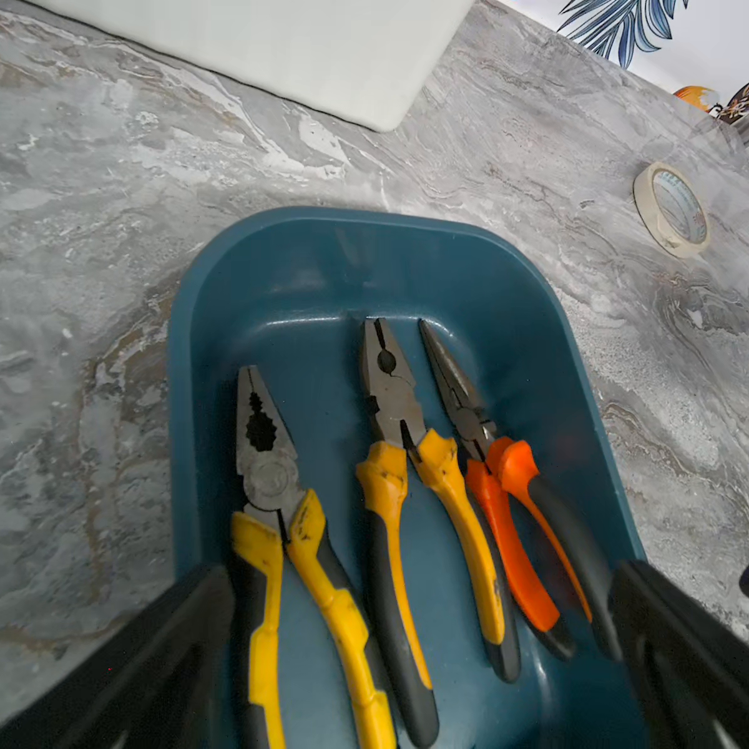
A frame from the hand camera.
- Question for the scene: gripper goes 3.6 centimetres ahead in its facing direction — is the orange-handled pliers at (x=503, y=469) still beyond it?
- Yes.
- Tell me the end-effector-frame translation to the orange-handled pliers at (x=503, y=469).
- Right by 3.7 centimetres, down by 4.2 centimetres, forward by 8.4 centimetres.
